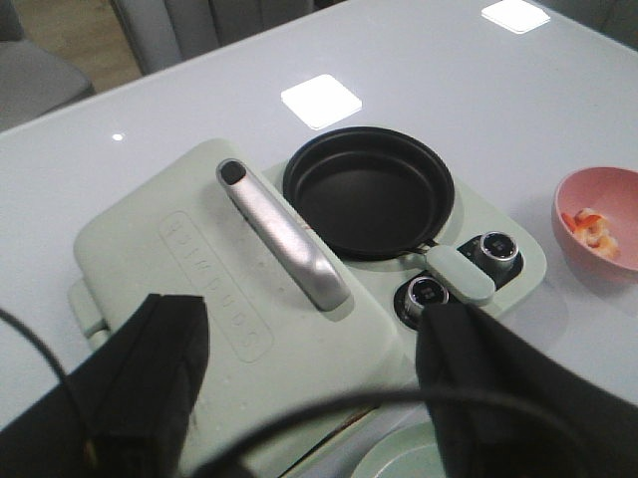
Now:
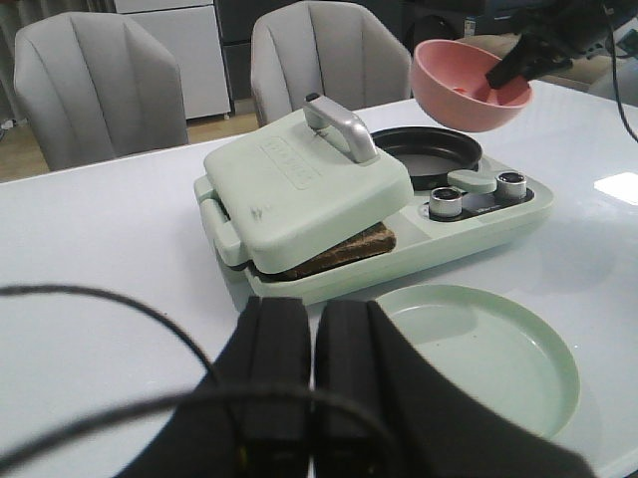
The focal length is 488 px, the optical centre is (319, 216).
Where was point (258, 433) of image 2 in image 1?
on the gripper
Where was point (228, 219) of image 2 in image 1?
hidden
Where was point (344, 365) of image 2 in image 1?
on the gripper
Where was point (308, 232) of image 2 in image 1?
[271, 459]
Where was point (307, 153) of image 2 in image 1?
[239, 269]
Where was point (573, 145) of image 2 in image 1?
[530, 104]
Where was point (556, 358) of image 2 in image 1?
out of view
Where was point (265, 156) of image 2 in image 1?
[173, 263]
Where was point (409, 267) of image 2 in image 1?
hidden
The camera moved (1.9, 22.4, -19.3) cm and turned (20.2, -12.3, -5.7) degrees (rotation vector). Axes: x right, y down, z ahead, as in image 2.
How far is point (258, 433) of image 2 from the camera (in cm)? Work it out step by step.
In image 1: it moves with the camera, so can't triangulate
Depth ≈ 7.3 cm
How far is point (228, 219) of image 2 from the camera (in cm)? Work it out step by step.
In image 1: hidden, so can't triangulate
Depth ≈ 50.0 cm
